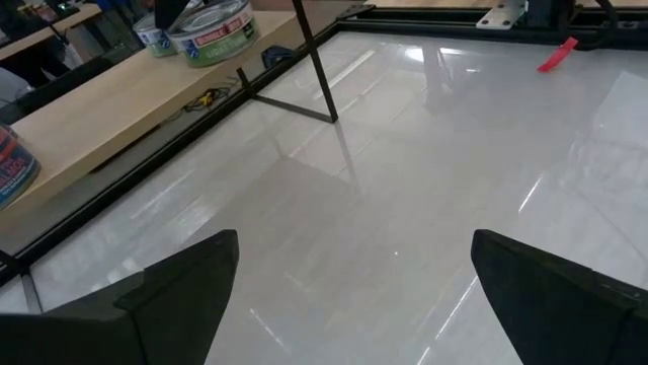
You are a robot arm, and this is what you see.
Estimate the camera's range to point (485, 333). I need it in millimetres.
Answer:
228 millimetres
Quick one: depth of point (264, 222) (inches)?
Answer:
14.2 inches
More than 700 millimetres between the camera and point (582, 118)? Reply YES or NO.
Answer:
NO
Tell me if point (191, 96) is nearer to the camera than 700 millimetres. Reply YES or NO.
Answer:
YES
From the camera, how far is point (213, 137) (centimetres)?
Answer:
52.0 centimetres
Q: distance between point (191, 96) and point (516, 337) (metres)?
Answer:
0.300 metres
